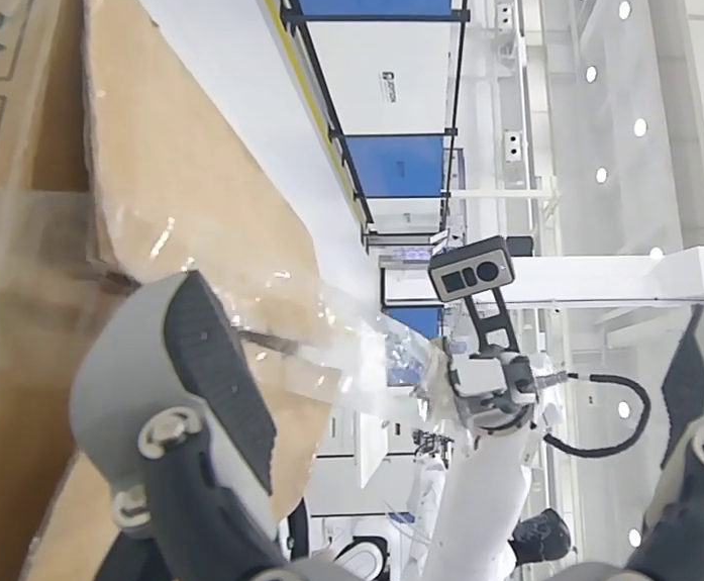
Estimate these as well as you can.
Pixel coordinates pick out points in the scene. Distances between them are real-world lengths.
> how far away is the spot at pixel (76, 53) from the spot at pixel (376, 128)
Roughly 429.6 cm
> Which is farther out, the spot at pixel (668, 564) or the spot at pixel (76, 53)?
The spot at pixel (76, 53)
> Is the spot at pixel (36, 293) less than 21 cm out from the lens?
Yes
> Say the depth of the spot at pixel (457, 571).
Roughly 43.6 cm
